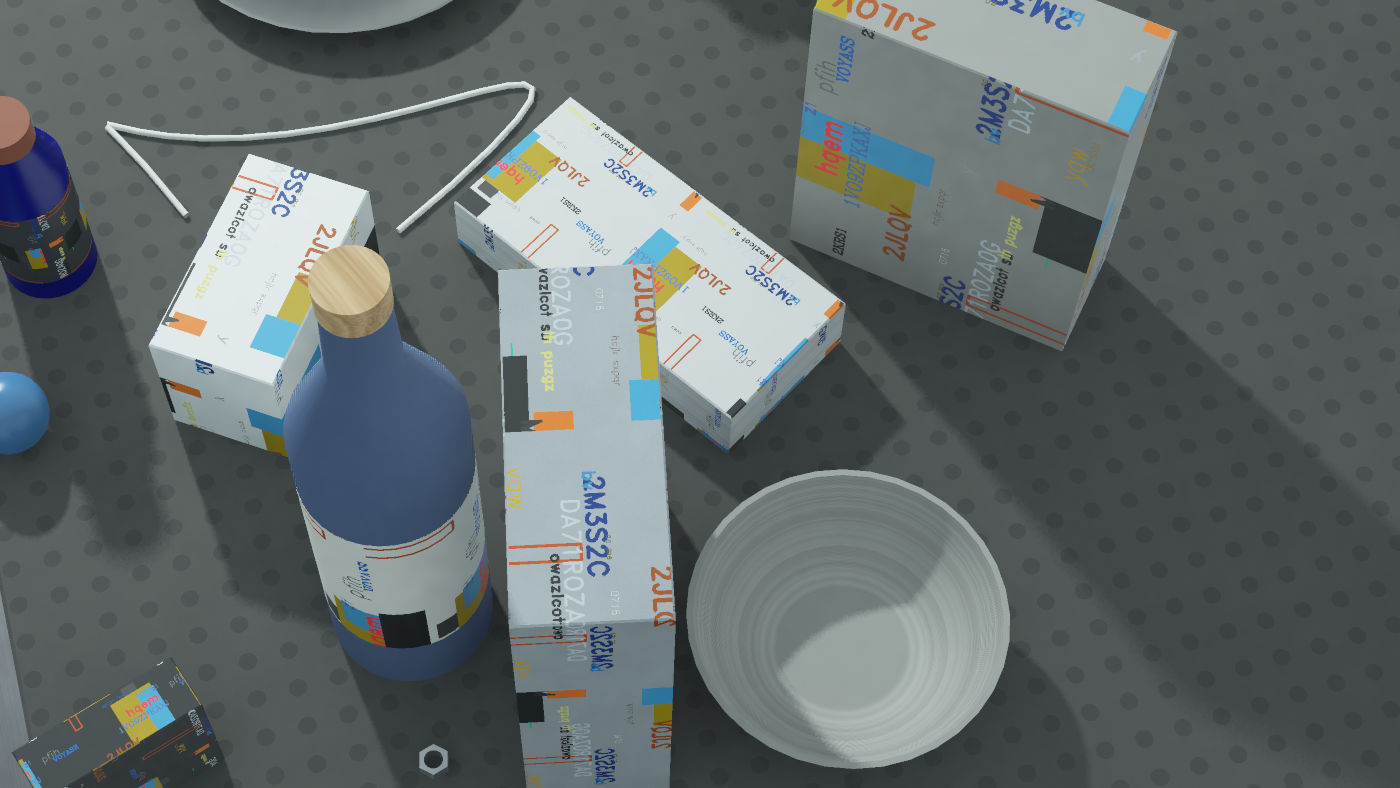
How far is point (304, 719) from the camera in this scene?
1.154 meters

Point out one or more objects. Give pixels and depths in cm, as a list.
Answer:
- bottle [387,481]: 99.2 cm

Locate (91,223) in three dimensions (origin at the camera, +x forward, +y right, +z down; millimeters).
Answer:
(1278, -311, -87)

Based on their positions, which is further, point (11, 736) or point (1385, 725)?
point (11, 736)

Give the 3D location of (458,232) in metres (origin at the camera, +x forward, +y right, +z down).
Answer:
(1.268, -0.123, -0.082)

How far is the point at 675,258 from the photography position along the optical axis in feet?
4.038

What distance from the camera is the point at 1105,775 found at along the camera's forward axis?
3.774ft

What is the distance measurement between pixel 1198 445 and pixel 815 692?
0.768 feet

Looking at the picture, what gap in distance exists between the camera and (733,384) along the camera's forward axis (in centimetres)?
119.8

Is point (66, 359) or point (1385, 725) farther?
point (66, 359)

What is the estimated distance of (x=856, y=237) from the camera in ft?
4.109

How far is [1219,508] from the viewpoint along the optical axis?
1216mm

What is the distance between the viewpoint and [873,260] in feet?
4.145

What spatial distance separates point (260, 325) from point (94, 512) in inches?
5.07

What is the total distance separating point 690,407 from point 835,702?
0.162 meters

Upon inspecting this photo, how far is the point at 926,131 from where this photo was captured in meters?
1.150

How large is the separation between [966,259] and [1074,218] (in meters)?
0.083

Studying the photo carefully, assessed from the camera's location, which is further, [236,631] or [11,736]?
[11,736]
